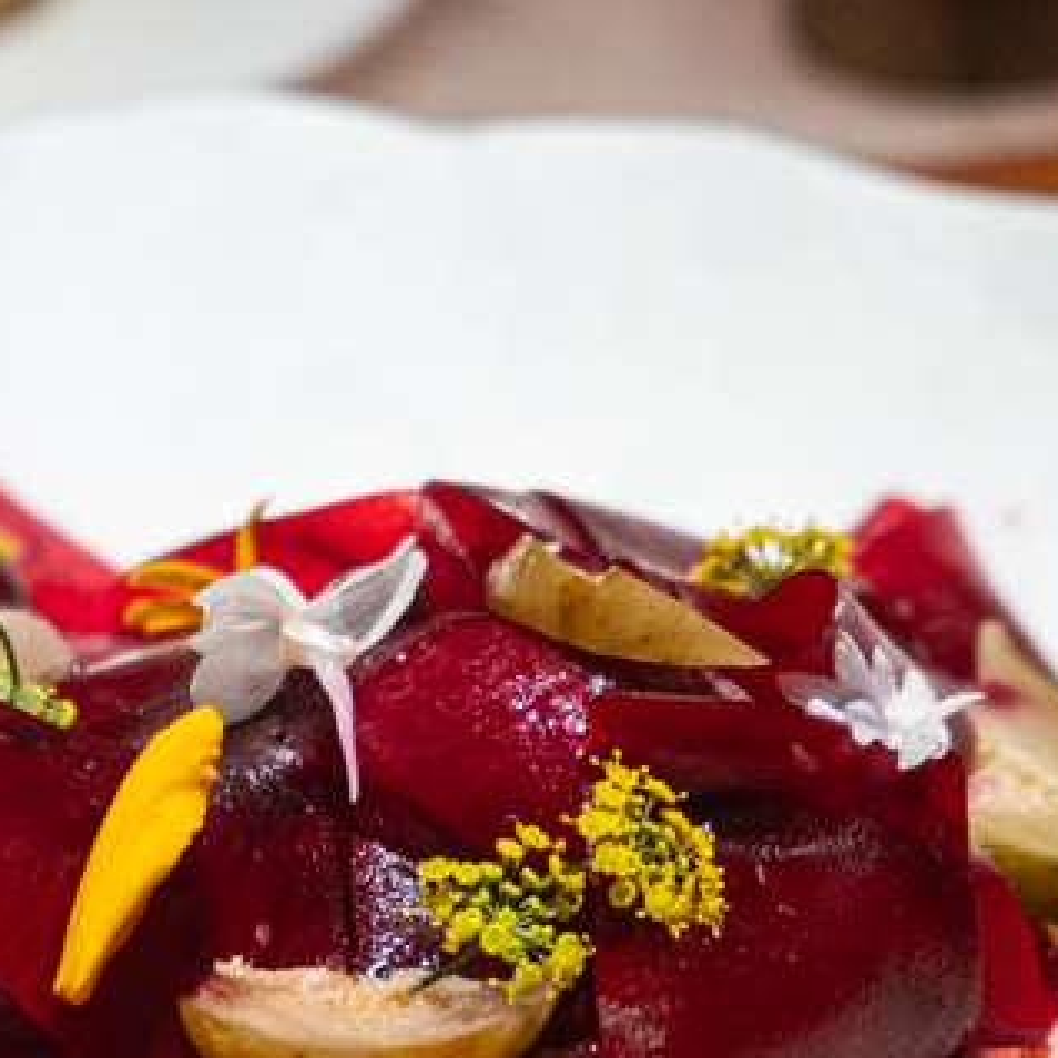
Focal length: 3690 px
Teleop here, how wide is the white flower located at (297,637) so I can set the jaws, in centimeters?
approx. 2.0 centimeters
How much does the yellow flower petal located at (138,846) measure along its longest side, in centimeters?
approx. 2.5 centimeters
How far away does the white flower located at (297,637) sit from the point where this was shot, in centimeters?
approx. 29.0 centimeters
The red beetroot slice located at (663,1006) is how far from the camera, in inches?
approx. 10.9 inches
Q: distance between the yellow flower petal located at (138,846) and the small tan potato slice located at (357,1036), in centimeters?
approx. 2.2 centimeters
